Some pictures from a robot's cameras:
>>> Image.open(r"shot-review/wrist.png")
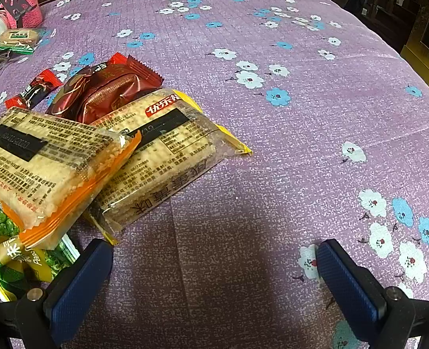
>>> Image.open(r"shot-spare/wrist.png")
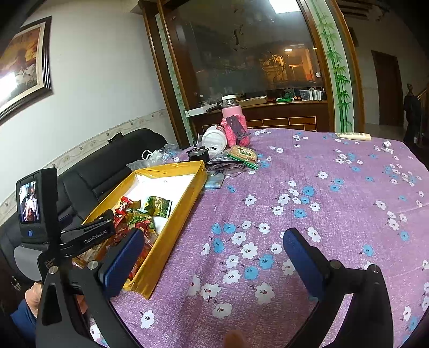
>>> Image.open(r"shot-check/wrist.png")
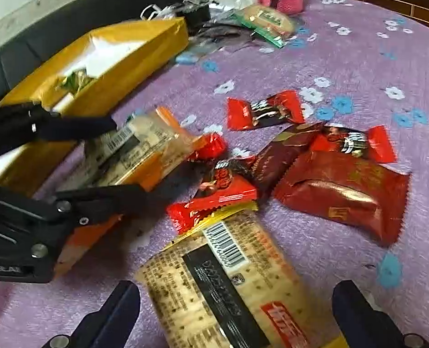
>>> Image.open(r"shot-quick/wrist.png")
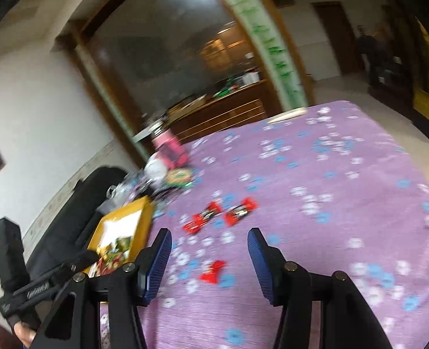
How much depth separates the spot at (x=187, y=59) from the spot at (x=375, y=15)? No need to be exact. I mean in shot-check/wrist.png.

54 mm.

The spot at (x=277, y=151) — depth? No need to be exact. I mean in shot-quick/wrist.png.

447 mm.

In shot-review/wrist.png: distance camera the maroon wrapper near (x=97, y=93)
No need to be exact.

143 mm.

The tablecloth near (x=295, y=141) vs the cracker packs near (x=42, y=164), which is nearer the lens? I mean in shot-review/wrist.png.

The cracker packs.

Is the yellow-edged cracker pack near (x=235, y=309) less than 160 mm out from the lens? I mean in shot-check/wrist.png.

Yep.

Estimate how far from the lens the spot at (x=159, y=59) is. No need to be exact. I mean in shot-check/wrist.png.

325 mm.

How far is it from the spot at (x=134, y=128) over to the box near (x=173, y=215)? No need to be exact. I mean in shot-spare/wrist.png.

1576 mm.

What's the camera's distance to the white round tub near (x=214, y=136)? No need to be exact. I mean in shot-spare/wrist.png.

531 mm.

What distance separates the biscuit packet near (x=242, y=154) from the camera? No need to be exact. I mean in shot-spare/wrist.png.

428 mm.

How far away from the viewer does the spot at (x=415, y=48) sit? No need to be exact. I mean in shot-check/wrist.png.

302 mm.

